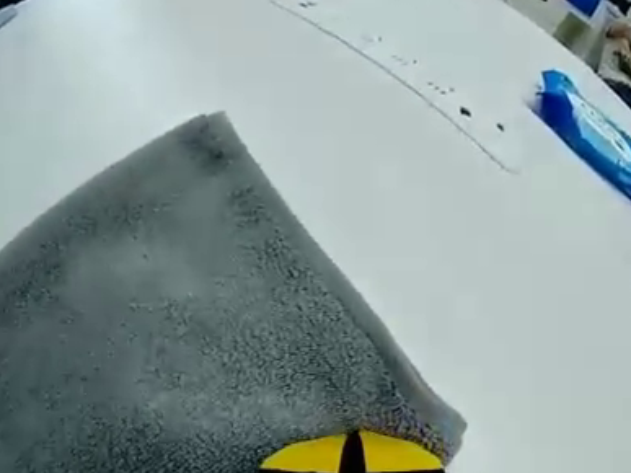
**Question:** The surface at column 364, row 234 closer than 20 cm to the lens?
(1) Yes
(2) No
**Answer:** (1) Yes

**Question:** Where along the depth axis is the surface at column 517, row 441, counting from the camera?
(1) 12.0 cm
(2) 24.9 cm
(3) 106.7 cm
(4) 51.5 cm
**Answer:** (1) 12.0 cm

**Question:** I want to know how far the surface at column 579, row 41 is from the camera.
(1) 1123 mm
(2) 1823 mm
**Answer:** (2) 1823 mm

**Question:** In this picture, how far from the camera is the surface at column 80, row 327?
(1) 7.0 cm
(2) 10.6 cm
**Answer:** (2) 10.6 cm

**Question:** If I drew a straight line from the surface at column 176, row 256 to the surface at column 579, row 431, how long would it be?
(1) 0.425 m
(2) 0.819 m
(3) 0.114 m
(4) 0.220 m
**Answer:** (4) 0.220 m

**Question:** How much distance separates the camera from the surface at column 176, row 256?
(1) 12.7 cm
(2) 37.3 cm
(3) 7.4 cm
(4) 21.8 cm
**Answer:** (1) 12.7 cm

